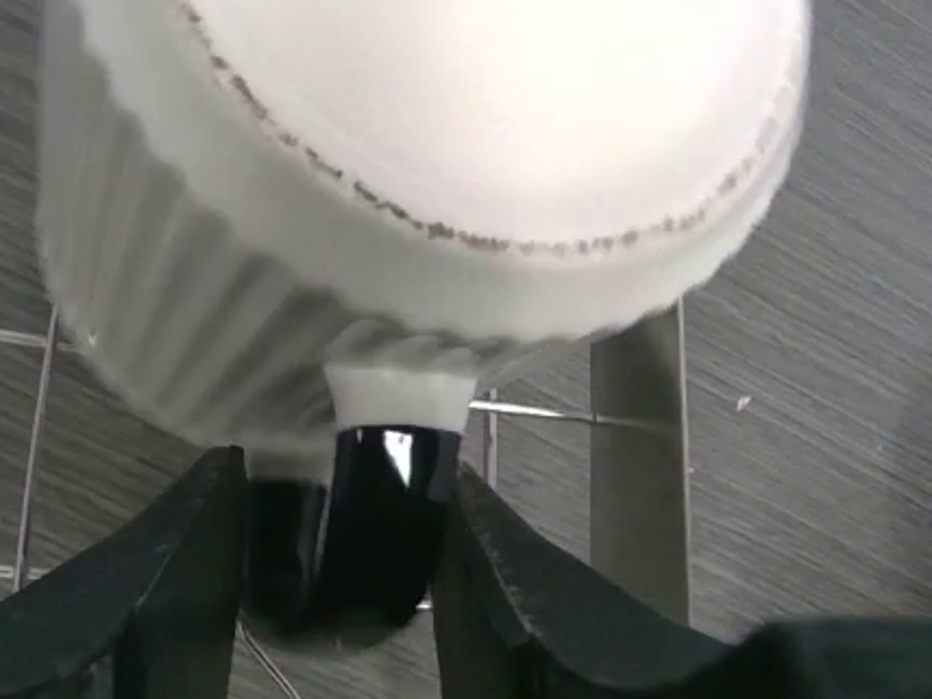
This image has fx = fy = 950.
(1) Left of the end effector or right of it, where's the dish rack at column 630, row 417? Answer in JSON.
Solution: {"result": "right"}
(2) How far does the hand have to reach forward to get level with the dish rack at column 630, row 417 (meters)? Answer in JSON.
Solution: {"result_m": 0.070}
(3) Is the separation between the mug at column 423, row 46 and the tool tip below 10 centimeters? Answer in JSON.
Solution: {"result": true}
